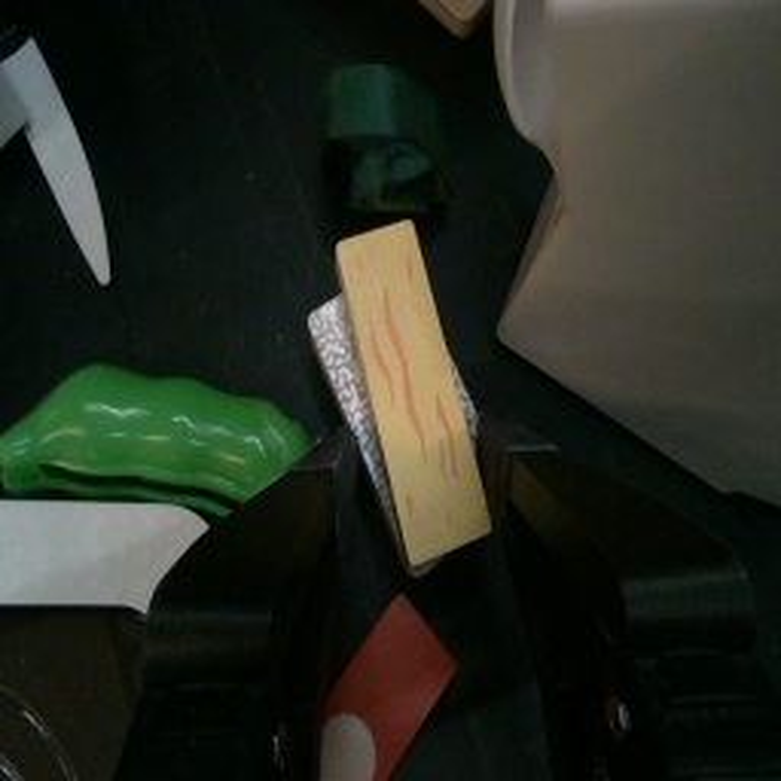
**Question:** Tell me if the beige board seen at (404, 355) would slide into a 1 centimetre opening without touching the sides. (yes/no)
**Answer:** No.

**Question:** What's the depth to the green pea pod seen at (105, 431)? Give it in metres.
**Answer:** About 0.128 metres.

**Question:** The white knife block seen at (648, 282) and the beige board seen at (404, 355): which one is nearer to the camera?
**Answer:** The white knife block.

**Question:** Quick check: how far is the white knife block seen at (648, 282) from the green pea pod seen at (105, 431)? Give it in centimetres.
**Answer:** About 14.4 centimetres.

